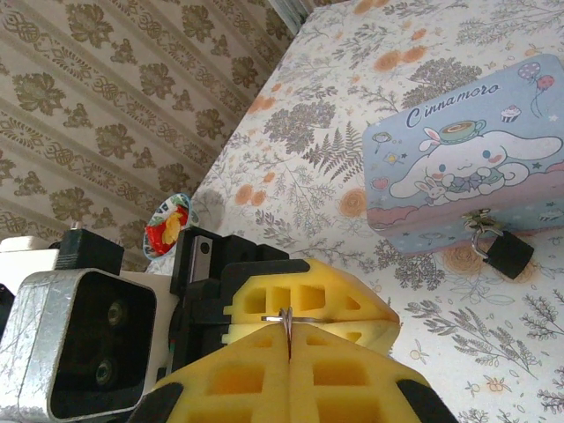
the padlock depth estimate (millimetres)	283
